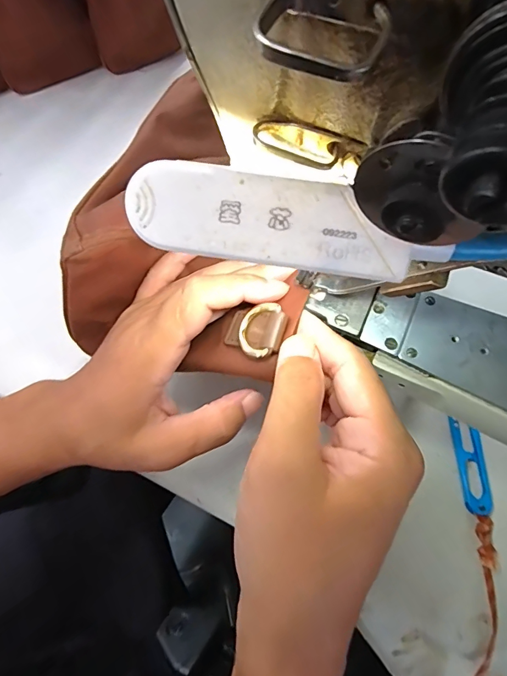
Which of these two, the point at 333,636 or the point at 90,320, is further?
the point at 90,320

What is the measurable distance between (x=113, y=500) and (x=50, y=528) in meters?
0.064

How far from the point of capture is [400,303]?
221 mm

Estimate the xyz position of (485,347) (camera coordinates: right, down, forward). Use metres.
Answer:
(0.121, 0.004, 0.210)

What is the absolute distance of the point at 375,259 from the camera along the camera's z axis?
10.6 cm

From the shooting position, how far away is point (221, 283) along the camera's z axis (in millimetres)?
211

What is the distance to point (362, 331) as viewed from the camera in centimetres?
21.6

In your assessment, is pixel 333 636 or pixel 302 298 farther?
pixel 302 298

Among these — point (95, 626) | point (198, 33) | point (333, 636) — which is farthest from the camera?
point (95, 626)

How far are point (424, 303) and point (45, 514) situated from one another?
16.77 inches

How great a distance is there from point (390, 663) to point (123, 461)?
0.772ft

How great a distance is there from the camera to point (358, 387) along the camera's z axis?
7.21 inches

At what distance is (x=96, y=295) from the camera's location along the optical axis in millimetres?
254

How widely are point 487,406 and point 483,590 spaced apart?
0.515ft

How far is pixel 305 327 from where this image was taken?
0.686 feet

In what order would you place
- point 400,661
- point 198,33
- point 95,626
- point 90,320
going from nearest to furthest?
1. point 198,33
2. point 90,320
3. point 400,661
4. point 95,626

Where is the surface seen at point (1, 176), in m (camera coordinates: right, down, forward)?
(-0.275, -0.179, 0.453)

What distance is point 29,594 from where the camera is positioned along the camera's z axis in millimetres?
404

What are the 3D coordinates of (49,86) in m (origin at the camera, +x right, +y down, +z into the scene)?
(-0.254, -0.318, 0.504)

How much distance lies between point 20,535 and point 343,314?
0.403 metres

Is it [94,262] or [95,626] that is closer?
[94,262]

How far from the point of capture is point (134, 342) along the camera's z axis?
221mm

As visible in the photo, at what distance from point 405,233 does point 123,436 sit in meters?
0.188
